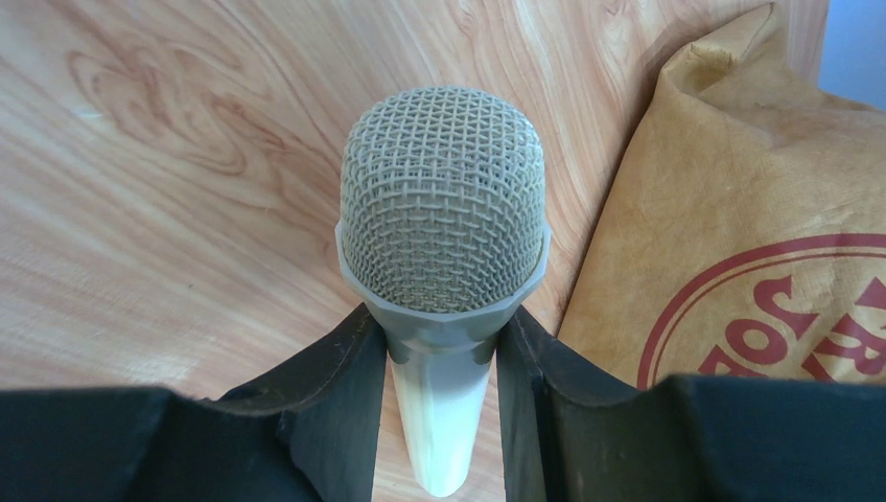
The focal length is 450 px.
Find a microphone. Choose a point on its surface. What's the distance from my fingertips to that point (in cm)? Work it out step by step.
Where the fingertips would meet: pixel (420, 303), depth ≈ 14.9 cm
Microphone: pixel (441, 229), depth ≈ 8.4 cm
Ahead = object depth - fingertip depth = 8.4 - 14.9 = -6.5 cm
Right of the fingertips ≈ 0.6 cm
Down from the fingertips ≈ -2.2 cm
Distance = √(ahead² + right² + down²) = √((-6.5)² + 0.6² + (-2.2)²) = 6.9 cm
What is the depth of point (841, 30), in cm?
33.7
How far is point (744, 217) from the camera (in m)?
0.189
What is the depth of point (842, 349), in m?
0.177
